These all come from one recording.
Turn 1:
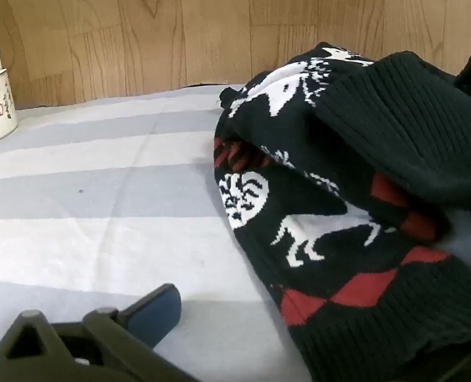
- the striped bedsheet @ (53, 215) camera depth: 23.5 cm.
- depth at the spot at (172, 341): 14.7 cm.
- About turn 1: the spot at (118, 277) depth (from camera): 18.2 cm.
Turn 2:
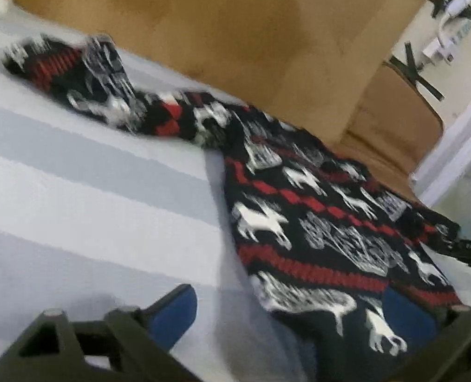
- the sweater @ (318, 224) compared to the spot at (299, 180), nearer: The sweater @ (318, 224).
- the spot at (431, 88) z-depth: 74.7 cm.
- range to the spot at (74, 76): 30.2 cm.
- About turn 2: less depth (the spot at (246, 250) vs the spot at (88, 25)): The spot at (246, 250).
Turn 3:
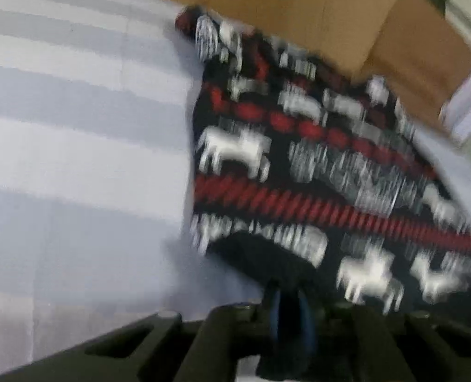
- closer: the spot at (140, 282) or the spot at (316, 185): The spot at (140, 282).
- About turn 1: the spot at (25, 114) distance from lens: 46.2 cm.
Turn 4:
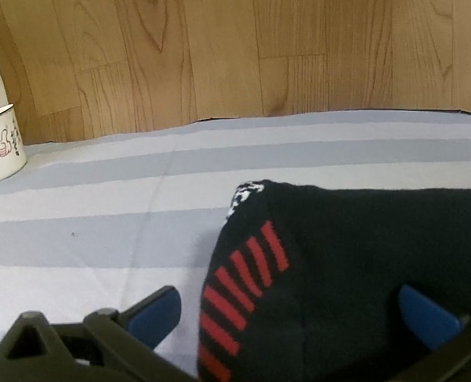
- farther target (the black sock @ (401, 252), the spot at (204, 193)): The spot at (204, 193).
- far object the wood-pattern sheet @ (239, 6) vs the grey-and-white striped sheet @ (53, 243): The wood-pattern sheet.
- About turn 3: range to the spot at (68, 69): 26.3 cm.
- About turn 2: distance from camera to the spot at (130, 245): 21.5 cm.
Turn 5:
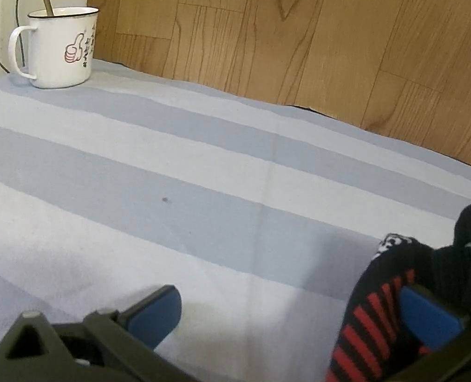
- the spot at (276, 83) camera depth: 41.4 cm.
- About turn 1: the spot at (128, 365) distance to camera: 7.0 cm.
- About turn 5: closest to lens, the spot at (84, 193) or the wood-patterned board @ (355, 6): The spot at (84, 193).
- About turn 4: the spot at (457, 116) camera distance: 38.9 cm.
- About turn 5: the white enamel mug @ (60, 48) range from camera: 32.7 cm.
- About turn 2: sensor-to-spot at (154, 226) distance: 24.3 cm.
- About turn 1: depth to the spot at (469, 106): 10.6 cm.
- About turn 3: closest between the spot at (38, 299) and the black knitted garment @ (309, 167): The spot at (38, 299).
